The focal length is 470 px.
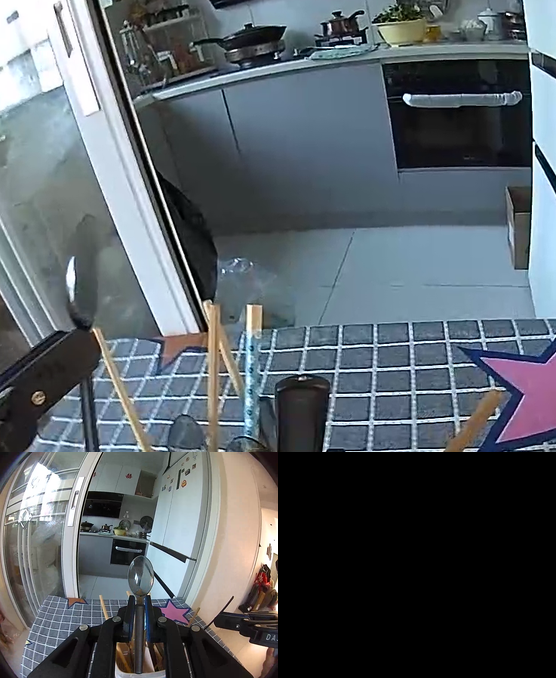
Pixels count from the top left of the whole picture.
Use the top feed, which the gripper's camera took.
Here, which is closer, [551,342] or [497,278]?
[551,342]

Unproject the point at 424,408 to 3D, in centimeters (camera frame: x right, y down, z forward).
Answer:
(14.7, 17.6, 42.0)

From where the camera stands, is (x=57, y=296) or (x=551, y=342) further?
(x=57, y=296)

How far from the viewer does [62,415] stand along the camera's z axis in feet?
1.777

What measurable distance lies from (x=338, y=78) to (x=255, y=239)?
0.848 meters

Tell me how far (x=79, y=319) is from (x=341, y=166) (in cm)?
185.1

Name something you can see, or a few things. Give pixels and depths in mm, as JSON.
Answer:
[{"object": "spoon", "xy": [80, 294], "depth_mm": 185}, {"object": "black-handled utensil", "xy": [299, 429], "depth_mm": 116}]

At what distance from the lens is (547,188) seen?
1068 millimetres

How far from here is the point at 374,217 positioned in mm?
2035

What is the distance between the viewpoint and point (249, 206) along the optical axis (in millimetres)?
2193

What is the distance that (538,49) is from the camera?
99.5 centimetres

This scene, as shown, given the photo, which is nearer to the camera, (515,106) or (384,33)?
(515,106)

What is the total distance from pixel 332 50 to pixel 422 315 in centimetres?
116.0

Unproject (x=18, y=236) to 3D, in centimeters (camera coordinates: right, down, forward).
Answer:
(-43.2, -0.6, 69.7)

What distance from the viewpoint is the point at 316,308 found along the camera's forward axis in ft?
5.250

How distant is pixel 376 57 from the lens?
1.730 metres

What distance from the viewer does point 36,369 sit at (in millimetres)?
153

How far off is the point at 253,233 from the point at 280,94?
27.46 inches
